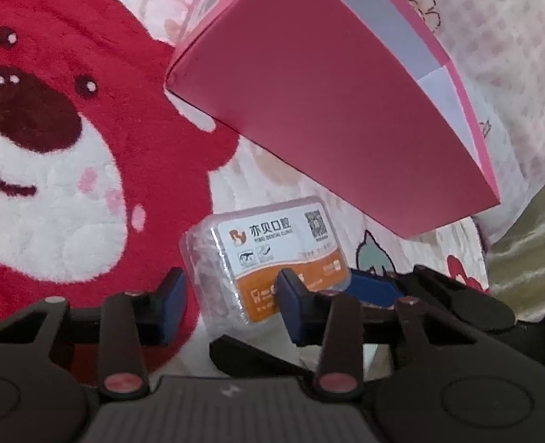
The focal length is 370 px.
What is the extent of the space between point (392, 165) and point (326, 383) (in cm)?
20.9

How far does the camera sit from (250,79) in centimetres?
18.7

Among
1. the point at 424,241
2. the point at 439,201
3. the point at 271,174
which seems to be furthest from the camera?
the point at 424,241

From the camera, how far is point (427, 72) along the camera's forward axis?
39.5 cm

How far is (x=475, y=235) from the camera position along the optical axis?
0.532 metres

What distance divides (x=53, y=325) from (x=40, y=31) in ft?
0.491

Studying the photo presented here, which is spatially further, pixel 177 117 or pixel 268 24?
pixel 177 117

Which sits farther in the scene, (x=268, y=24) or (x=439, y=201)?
(x=439, y=201)

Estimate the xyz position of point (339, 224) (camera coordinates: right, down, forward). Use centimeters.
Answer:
(5.1, 0.3, 27.6)

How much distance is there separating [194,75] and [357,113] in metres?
0.096

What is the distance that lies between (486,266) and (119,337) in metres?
0.984

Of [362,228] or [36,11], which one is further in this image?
[362,228]

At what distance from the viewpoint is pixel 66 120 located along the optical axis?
13.9 centimetres

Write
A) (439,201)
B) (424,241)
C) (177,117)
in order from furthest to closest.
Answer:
(424,241), (439,201), (177,117)

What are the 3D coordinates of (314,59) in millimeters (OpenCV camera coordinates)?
(23, -81, 171)

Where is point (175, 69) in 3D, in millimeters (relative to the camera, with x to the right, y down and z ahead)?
(-52, -83, 182)

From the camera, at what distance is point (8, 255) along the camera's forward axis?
10.6cm

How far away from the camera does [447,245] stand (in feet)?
1.454

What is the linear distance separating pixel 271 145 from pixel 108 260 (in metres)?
0.137

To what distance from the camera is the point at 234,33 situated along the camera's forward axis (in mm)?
159

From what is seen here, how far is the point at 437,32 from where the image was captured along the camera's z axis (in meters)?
0.377

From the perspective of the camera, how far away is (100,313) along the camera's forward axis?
0.296ft

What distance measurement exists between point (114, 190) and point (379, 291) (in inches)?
6.22
